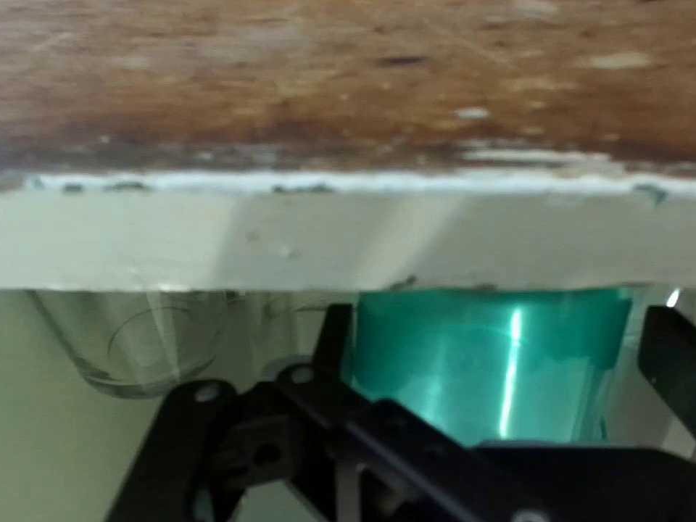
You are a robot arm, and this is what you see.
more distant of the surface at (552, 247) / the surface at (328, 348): the surface at (328, 348)
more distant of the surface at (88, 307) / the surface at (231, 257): the surface at (88, 307)
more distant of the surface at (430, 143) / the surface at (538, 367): the surface at (538, 367)
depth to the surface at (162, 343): 242 mm
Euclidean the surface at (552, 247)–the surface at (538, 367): 60 mm
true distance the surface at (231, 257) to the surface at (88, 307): 166 mm
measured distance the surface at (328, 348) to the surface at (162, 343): 137 mm
